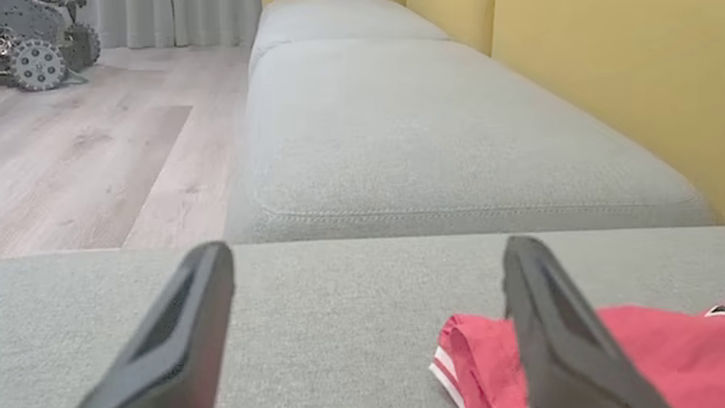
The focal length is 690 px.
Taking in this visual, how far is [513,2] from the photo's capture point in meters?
1.59

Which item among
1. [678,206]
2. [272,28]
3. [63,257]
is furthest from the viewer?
[272,28]

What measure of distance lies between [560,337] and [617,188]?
75.2 cm

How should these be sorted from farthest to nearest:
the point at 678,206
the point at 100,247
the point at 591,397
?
the point at 100,247 > the point at 678,206 > the point at 591,397

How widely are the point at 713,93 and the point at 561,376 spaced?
0.89m

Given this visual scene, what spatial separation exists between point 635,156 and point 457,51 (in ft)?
2.59

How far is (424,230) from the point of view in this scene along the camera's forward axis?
0.74m

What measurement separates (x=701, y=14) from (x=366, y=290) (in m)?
0.67

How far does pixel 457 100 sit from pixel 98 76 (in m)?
2.32

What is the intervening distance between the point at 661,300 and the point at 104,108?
2321 millimetres

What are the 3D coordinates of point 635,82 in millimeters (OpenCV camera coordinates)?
(416, -186, 1041)

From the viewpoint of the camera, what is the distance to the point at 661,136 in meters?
0.97

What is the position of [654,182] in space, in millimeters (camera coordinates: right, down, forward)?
(345, -25, 810)

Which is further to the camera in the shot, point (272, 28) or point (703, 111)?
point (272, 28)

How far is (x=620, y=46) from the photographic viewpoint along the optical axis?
1.09 meters

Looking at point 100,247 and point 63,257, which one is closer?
point 63,257

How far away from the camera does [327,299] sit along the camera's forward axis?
46.5cm

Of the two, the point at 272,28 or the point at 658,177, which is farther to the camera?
the point at 272,28

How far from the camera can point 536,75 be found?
4.736 ft

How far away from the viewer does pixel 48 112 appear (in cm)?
239.3

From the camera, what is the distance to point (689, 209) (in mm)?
798

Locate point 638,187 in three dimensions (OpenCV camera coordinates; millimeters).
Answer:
(320, -20, 794)

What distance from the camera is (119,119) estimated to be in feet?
7.56
